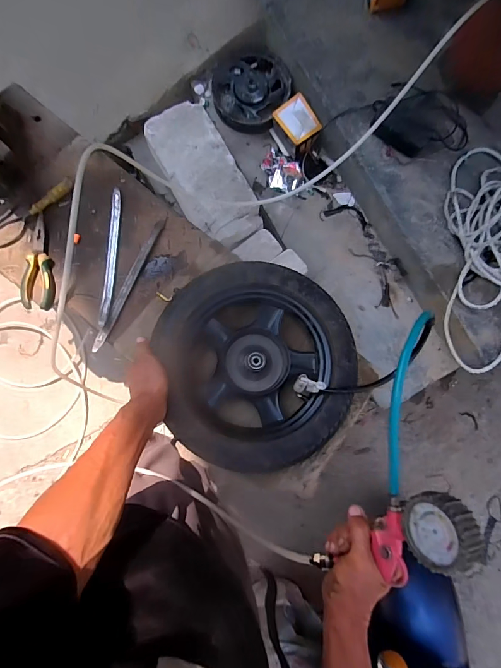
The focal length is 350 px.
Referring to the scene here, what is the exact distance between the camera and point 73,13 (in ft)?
4.00

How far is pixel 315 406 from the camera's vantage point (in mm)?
604

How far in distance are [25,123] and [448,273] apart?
1.16m

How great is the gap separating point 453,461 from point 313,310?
1137mm

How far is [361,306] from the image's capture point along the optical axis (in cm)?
114.5

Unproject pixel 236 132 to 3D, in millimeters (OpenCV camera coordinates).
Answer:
(-49, -697, 1213)

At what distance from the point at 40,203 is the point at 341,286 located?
2.767 feet

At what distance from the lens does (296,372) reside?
2.097ft

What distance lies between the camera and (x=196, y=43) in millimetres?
1192

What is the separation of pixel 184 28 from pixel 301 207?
2.352 feet

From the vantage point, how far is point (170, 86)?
1232mm

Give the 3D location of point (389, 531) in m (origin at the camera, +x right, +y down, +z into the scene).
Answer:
(0.159, 0.228, 0.404)

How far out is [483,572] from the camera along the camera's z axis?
52.46 inches

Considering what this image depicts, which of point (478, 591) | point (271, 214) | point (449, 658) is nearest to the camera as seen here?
point (449, 658)

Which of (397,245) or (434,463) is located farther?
(434,463)

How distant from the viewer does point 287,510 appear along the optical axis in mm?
1399

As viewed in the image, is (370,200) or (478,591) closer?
(370,200)

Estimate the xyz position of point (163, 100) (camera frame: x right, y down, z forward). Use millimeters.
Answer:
(-310, -828, 1243)

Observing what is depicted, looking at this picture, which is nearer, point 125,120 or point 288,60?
point 288,60

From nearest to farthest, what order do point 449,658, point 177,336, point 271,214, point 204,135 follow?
point 177,336 < point 449,658 < point 204,135 < point 271,214

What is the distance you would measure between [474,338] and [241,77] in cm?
113.2

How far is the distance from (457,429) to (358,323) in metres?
0.68

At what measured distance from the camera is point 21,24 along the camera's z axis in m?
1.24
